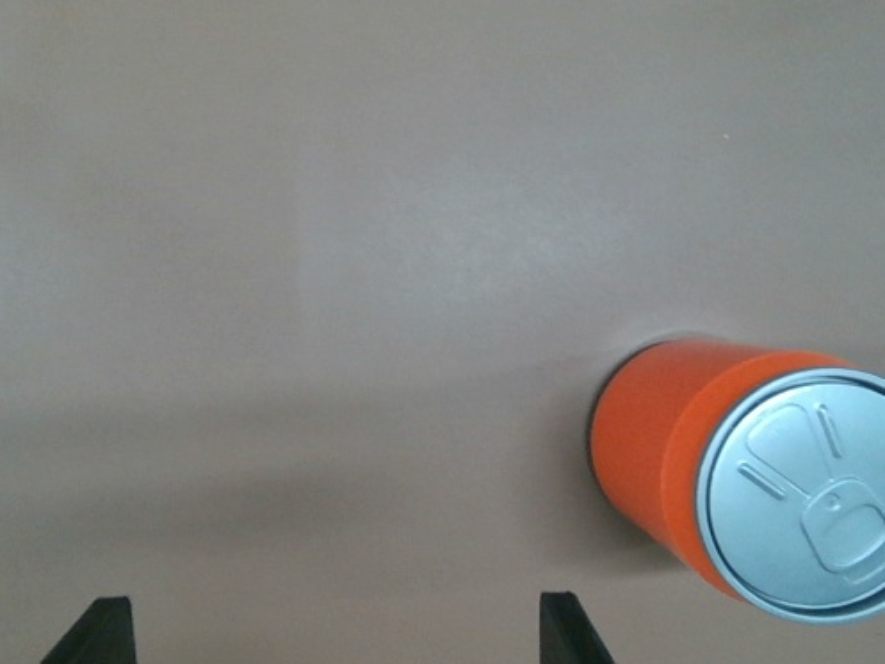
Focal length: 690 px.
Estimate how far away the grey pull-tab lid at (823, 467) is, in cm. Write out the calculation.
True size ≈ 16.5 cm
Edge pixels: (823, 369), (823, 622)
Size in the image = 622 - 369 = 253 px
Distance from the camera = focal length · true size / size in the image = 690 · 16.5 / 253 = 45.0 cm
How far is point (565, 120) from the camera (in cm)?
61.6
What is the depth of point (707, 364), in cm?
49.9
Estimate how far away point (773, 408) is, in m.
0.43
